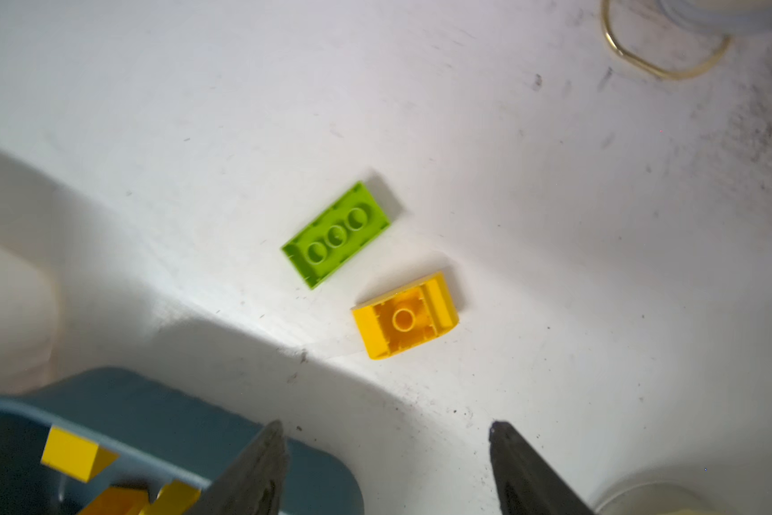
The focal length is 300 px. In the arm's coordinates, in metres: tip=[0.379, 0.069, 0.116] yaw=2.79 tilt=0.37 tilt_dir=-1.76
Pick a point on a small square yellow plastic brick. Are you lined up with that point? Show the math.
Small square yellow plastic brick: pixel (410, 315)
Going straight down, the gripper lands at: (389, 340)
Gap right in the image ≈ 0.014 m
Gap up in the image ≈ 0.012 m
Image right, in the arm's axes = (cos(yaw), sin(yaw)) = (cos(2.79), sin(2.79)) = (-0.939, 0.344)
Image up, in the arm's axes = (-sin(yaw), cos(yaw)) = (-0.344, -0.939)
Move = gap right × image right + gap up × image up = 0.014 × (-0.939, 0.344) + 0.012 × (-0.344, -0.939) = (-0.017, -0.006) m
Goal = tip + move = (0.379, 0.069) + (-0.017, -0.006) = (0.362, 0.063) m
Distance to move = √((-0.017)² + (-0.006)²) = 0.018 m
Lined up (within 0.02 m)? 0.018 < 0.02, so yes
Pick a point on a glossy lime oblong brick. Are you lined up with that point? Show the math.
Glossy lime oblong brick: pixel (353, 220)
Going straight down, the gripper lands at: (389, 340)
Gap right in the image ≈ -0.021 m
Gap up in the image ≈ 0.067 m
Image right, in the arm's axes = (cos(yaw), sin(yaw)) = (cos(2.79), sin(2.79)) = (-0.939, 0.344)
Image up, in the arm's axes = (-sin(yaw), cos(yaw)) = (-0.344, -0.939)
Move = gap right × image right + gap up × image up = -0.021 × (-0.939, 0.344) + 0.067 × (-0.344, -0.939) = (-0.003, -0.070) m
Goal = tip + move = (0.379, 0.069) + (-0.003, -0.070) = (0.376, -0.001) m
Distance to move = √((-0.003)² + (-0.070)²) = 0.070 m
Lined up (within 0.02 m)? 0.070 ≥ 0.02, so no
